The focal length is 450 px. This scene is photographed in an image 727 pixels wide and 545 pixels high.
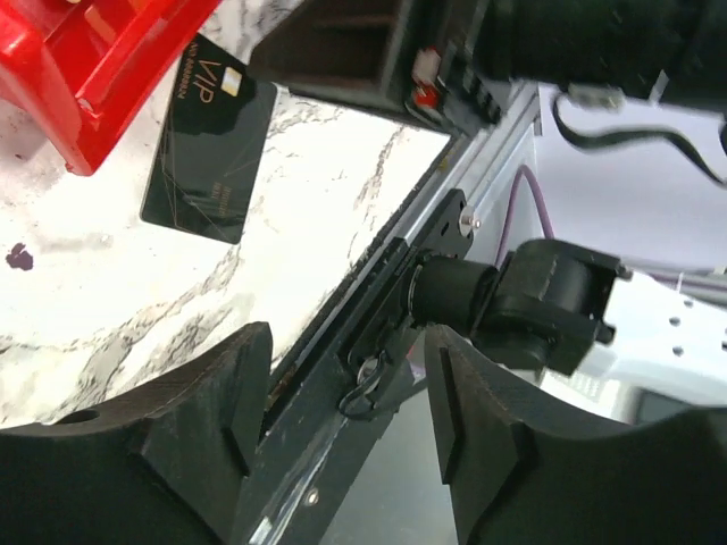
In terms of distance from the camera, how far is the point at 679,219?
536 mm

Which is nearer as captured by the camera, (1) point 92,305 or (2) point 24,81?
(2) point 24,81

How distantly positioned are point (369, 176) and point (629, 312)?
188mm

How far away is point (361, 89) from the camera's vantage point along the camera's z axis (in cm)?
15.3

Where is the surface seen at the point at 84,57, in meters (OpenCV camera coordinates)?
(-0.089, -0.070, 0.139)

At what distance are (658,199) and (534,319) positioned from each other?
0.376 meters

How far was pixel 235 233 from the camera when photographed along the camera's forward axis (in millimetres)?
229

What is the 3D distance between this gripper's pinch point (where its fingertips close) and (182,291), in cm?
10.3

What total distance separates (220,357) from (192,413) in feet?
0.080

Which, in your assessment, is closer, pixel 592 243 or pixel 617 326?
pixel 617 326

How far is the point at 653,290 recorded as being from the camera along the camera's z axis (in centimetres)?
27.7

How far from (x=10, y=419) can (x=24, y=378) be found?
0.016 metres

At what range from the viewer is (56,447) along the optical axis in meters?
0.049

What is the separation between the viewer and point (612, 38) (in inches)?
5.15

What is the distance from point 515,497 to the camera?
0.066 m

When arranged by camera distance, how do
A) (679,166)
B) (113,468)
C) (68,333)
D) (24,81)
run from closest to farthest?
(113,468) < (24,81) < (68,333) < (679,166)

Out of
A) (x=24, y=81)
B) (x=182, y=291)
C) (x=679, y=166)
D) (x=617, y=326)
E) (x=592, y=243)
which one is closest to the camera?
(x=24, y=81)

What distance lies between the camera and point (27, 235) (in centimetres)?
15.7

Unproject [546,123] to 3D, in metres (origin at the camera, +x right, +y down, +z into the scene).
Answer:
(0.222, -0.191, 0.546)

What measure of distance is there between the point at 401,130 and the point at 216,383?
0.273 meters

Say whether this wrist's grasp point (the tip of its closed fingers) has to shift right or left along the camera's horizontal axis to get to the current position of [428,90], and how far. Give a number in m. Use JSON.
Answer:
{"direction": "right", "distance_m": 0.027}

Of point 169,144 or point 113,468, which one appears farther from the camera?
point 169,144

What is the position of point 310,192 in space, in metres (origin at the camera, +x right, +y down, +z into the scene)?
(-0.034, -0.051, 0.267)

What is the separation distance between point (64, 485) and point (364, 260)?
0.275 m

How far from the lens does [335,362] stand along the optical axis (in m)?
0.321

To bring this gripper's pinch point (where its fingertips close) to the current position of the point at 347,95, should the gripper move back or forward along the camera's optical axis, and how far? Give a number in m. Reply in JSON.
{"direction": "forward", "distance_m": 0.019}

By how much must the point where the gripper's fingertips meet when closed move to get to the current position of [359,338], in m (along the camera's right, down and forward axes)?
(0.001, 0.025, 0.176)
